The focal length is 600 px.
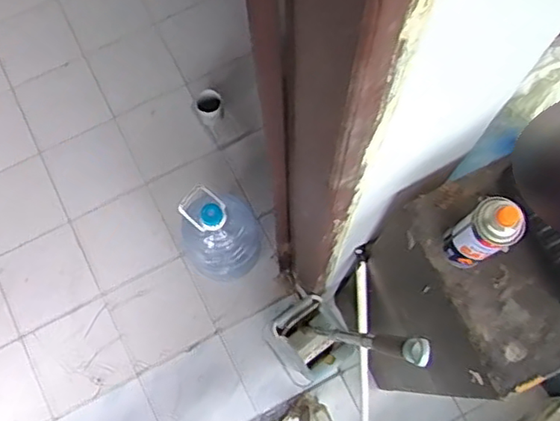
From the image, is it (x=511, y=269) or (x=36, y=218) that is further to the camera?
(x=36, y=218)

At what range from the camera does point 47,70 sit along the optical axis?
236.2 cm

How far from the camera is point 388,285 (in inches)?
55.36

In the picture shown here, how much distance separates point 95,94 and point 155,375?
1.07 meters

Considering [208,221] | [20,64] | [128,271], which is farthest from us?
[20,64]

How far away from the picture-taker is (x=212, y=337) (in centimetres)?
203.8

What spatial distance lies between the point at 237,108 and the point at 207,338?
2.698 feet

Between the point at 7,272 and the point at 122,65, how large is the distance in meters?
0.88

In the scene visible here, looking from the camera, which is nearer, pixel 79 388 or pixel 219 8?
pixel 79 388

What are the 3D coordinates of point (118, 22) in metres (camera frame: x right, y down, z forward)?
(-0.649, -0.755, 2.408)

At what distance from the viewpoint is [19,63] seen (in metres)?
2.36

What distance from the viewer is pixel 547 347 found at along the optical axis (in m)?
0.92

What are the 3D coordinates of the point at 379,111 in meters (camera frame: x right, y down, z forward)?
(0.098, -0.097, 0.591)

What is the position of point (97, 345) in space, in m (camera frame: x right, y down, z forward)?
(-0.616, 0.456, 2.023)

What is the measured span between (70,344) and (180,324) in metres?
0.37

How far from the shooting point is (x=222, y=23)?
7.787 feet

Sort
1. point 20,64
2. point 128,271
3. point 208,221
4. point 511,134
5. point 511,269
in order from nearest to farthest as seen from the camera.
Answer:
point 511,269 < point 208,221 < point 511,134 < point 128,271 < point 20,64

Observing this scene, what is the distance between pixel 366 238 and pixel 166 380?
42.06 inches

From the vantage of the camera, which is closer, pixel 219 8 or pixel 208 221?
pixel 208 221

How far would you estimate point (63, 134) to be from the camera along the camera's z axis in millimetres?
2244

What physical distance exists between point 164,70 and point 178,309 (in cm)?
90.2

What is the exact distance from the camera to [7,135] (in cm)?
226.4

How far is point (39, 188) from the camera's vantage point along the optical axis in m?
2.20
